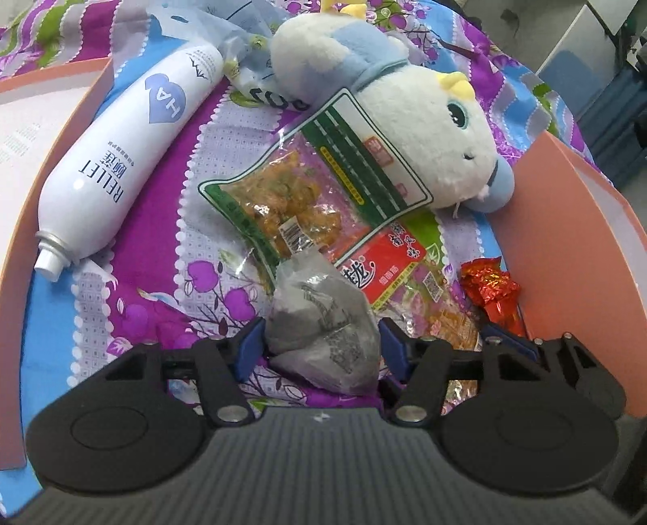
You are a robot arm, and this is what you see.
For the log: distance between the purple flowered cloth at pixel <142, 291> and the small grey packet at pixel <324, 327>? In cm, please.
9.8 cm
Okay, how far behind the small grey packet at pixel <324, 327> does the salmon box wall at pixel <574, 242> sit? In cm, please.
5.2 cm
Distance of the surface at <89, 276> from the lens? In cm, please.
13.0 cm
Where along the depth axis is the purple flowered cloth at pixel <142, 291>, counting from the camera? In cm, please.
14.0 cm
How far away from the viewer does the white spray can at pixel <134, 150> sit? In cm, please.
14.8 cm
